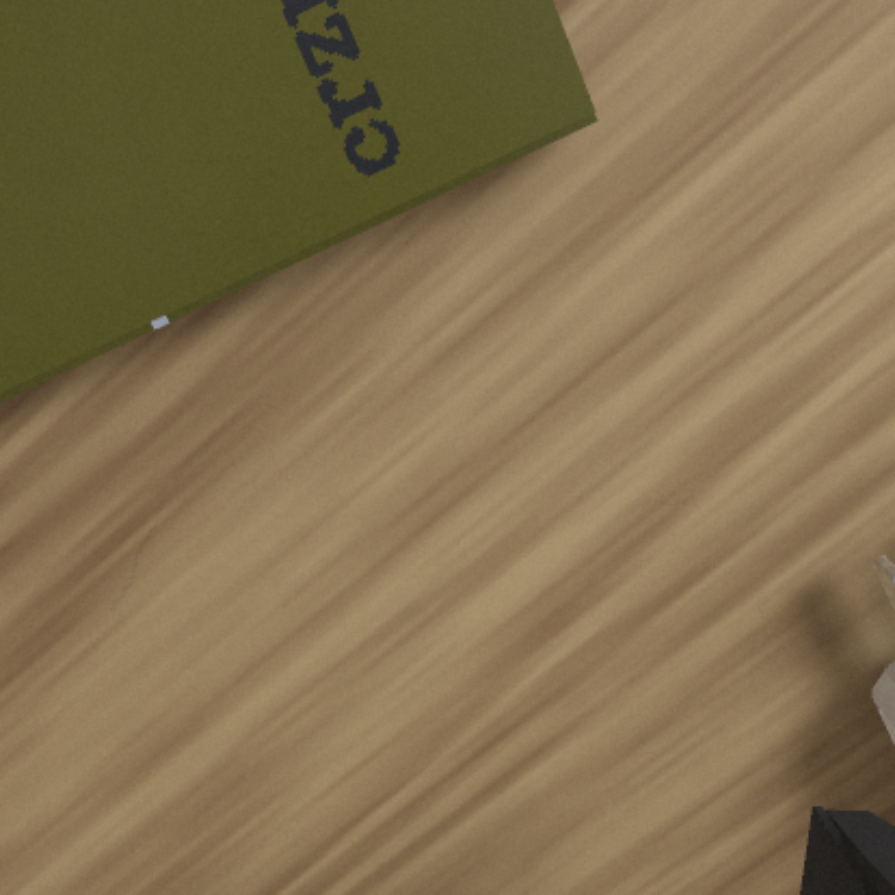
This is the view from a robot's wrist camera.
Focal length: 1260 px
Question: Where's the surface at (805,24) relative to you, gripper frame, all three ways (centimetres)?
Answer: right: 4.7, then up: 7.9, then forward: 3.9

Question: Where's the surface at (141,675) relative to you, gripper frame, all three ways (centimetres)?
Answer: left: 2.8, then up: 0.3, then forward: 3.8

Question: The surface at (442,844) - right of the hand or not? (Y/N)
Answer: Y.

Question: Please estimate how far the surface at (442,844) lies ahead of the gripper tips along its pointing axis. (in centimetres) Number only.
Answer: 3.7

